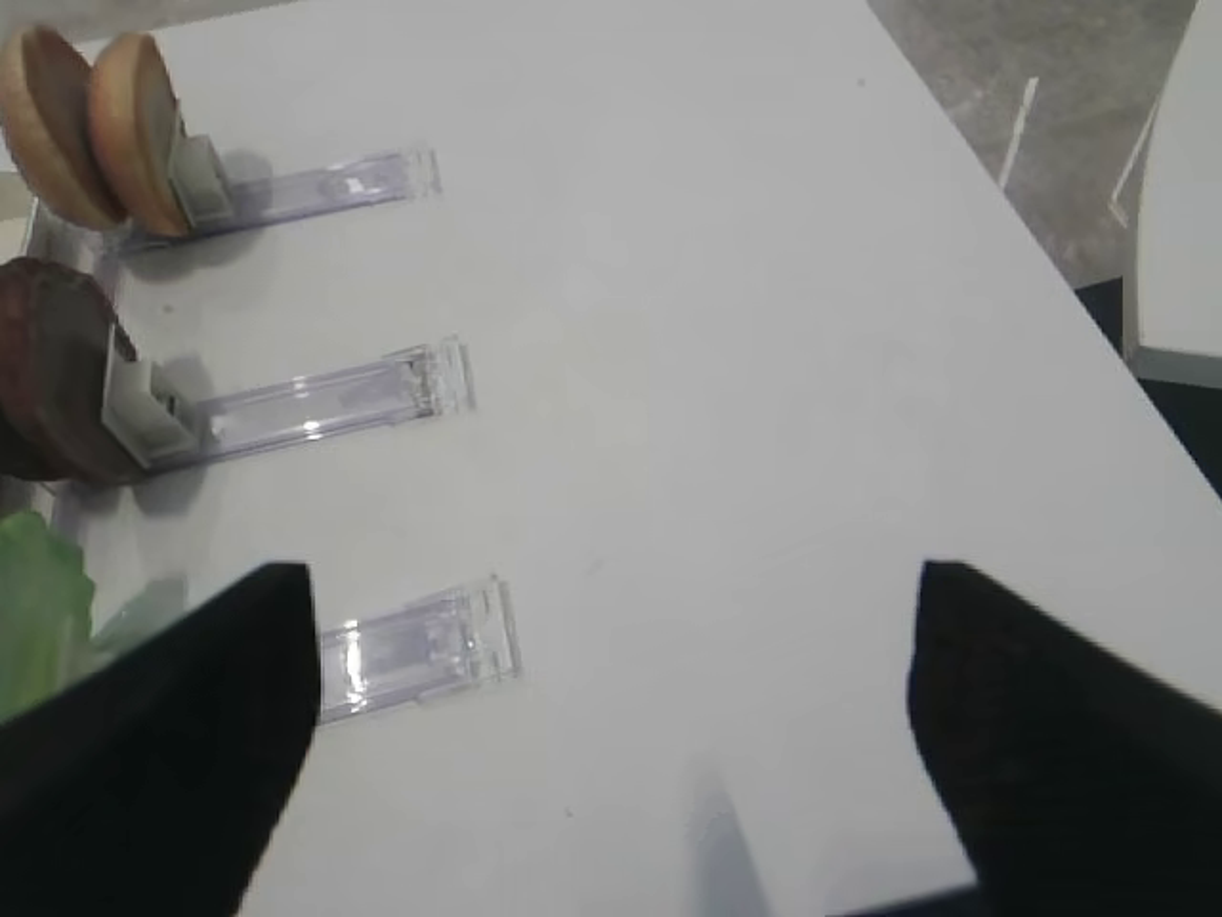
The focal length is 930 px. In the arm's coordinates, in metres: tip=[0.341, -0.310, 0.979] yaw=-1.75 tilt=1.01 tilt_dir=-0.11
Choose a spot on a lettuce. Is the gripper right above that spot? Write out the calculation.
Lettuce: at (35, 595)
Spot straight below the gripper: (680, 901)
Error right in the image ~ -0.193 m
Error up in the image ~ 0.077 m
Image right, in the arm's axes = (cos(yaw), sin(yaw)) = (cos(-1.75), sin(-1.75)) = (-0.178, -0.984)
Image up, in the arm's axes = (-sin(yaw), cos(yaw)) = (0.984, -0.178)
Move = error right * image right + error up * image up = -0.193 * (-0.178, -0.984) + 0.077 * (0.984, -0.178) = (0.110, 0.176) m
New position = tip + move = (0.341, -0.310) + (0.110, 0.176) = (0.451, -0.134) m
Length of the move = sqrt(0.110**2 + 0.176**2) = 0.208 m
Lined up (within 0.02 m)? 0.208 >= 0.02, so no
